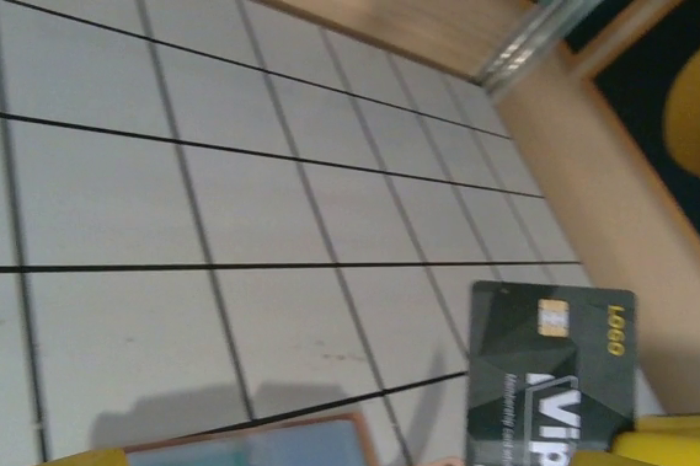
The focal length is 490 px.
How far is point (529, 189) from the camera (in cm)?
62.8
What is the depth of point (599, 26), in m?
0.634
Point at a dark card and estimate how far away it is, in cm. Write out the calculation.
Position in the image: (546, 418)
Edge pixels: (466, 424), (628, 430)
Apparent size = sqrt((628 - 466)^2 + (430 - 424)^2) = 162 px
True size ≈ 5.0 cm
Distance = focal length * true size / apparent size = 490 * 5.0 / 162 = 15.1 cm
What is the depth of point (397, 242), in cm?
41.9
